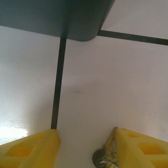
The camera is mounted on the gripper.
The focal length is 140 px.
Query: Up or down in my own frame, to aim at the painted box at (58, 17)?
Result: up
Query: Up or down in my own frame, to aim at the white tiles at (127, 87)?
Result: up
Query: Identify whether the key at (108, 147) is left or right of the gripper in the image.
Result: right
Query: is the painted box at (58, 17) on the gripper's right side
True or false?
Result: false
